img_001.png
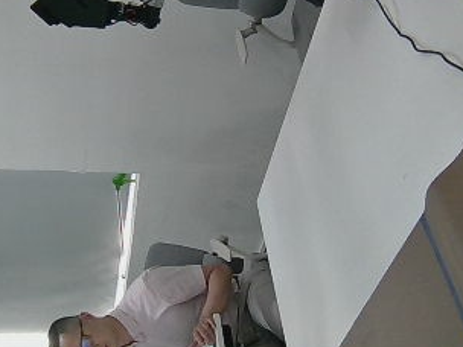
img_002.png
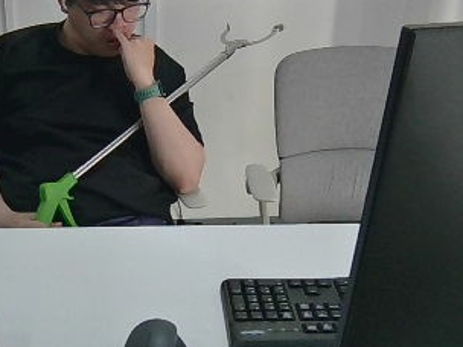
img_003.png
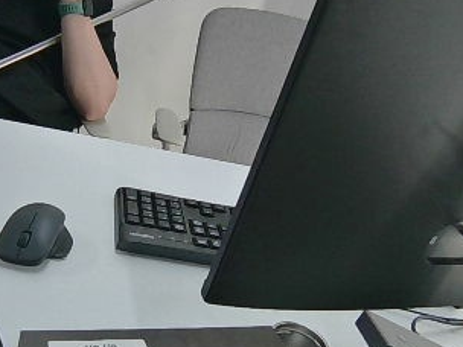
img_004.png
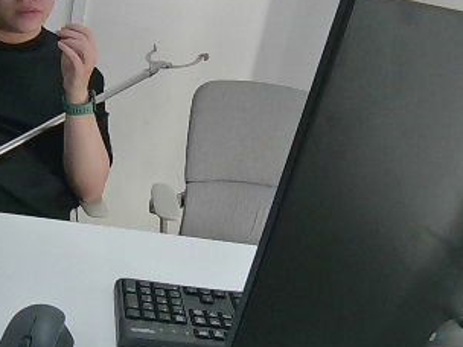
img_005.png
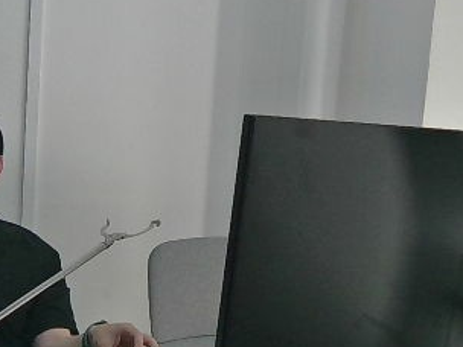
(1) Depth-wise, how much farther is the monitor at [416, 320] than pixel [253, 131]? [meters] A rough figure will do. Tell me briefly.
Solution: Roughly 0.1 m farther from the camera.
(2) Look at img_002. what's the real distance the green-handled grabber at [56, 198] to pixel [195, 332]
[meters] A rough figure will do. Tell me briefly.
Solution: Looks like 0.6 m.
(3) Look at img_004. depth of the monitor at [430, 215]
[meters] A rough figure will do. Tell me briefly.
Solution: It's roughly 0.5 m from the lens.
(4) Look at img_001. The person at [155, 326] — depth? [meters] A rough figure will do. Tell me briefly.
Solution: 2.5 m or so.
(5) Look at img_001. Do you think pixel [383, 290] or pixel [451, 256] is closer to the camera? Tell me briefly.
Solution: Pixel [451, 256] is closer to the camera.
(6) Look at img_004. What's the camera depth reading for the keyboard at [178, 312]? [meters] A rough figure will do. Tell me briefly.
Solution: That's 0.9 m.
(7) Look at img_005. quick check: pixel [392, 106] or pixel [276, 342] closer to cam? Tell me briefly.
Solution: Looks like pixel [276, 342].
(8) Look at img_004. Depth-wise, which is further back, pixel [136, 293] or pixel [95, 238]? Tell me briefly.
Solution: I think pixel [95, 238].
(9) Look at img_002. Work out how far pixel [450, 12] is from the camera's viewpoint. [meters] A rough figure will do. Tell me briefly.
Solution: It's roughly 1.9 m from the lens.
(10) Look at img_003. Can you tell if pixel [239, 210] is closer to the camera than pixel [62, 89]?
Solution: yes
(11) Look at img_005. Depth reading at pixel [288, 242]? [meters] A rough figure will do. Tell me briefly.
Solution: It's 0.5 m away.
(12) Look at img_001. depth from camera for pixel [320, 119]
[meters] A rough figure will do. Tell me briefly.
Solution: 1.4 m from the camera.
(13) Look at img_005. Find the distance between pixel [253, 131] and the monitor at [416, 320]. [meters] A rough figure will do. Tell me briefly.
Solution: ~0.2 m
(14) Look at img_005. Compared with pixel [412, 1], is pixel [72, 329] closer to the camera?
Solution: yes
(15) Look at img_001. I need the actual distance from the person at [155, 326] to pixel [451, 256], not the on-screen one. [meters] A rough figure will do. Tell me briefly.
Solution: I get 1.9 m.
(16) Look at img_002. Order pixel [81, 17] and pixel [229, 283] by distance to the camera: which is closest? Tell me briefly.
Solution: Pixel [229, 283], it seems.
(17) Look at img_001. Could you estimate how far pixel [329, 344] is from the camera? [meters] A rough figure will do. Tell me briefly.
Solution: Pixel [329, 344] sits about 1.3 m away.
